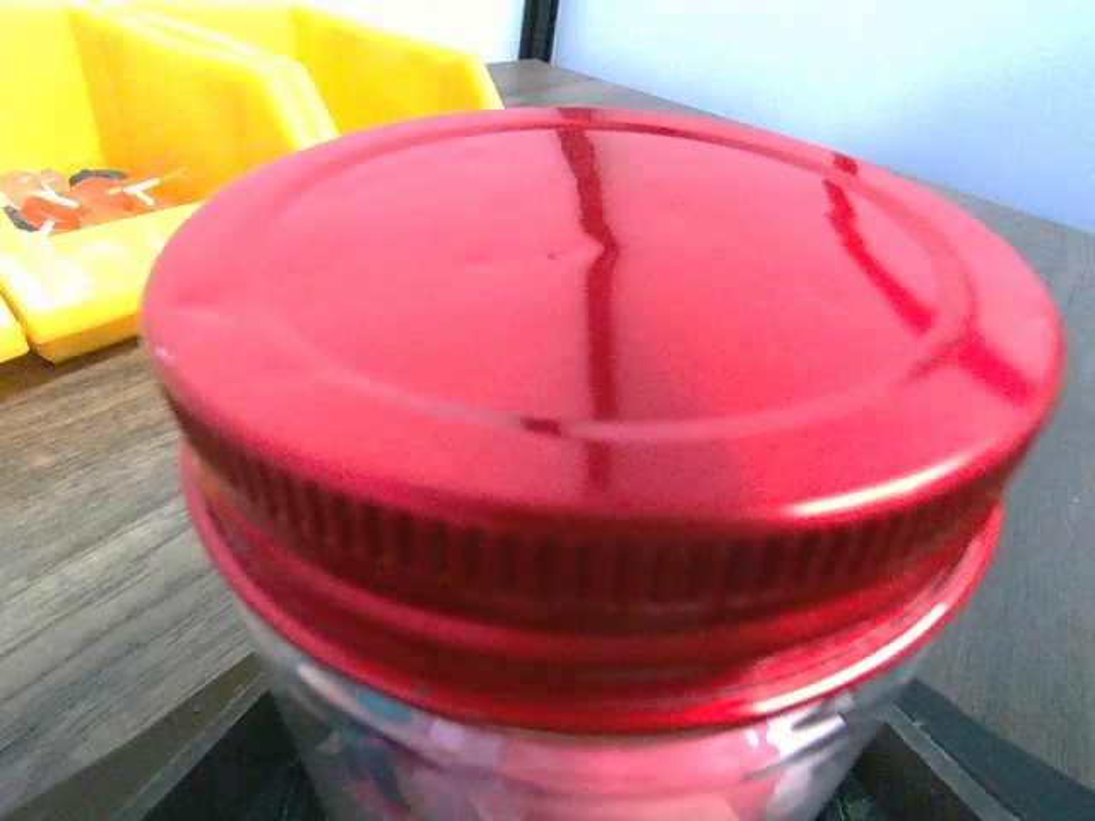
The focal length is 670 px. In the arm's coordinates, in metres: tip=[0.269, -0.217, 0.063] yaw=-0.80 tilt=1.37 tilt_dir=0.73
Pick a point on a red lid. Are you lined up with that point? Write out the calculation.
Red lid: at (603, 409)
Where the gripper would land, going straight down: (558, 660)
Gap right in the image ~ -0.007 m, after correcting for the viewing angle (in raw pixels, the point is right of the landing spot)
Gap up in the image ~ -0.020 m, after correcting for the viewing angle (in raw pixels, the point is above the landing spot)
Image right, in the arm's axes = (cos(yaw), sin(yaw)) = (cos(-0.80), sin(-0.80)) = (0.697, -0.717)
Image up, in the arm's axes = (-sin(yaw), cos(yaw)) = (0.717, 0.697)
Move = gap right * image right + gap up * image up = -0.007 * (0.697, -0.717) + (-0.020) * (0.717, 0.697) = (-0.019, -0.009) m
Goal = tip + move = (0.269, -0.217) + (-0.019, -0.009) = (0.250, -0.226) m
Length of the move = sqrt((-0.019)**2 + (-0.009)**2) = 0.021 m
Lined up (within 0.02 m)? 0.021 >= 0.02, so no
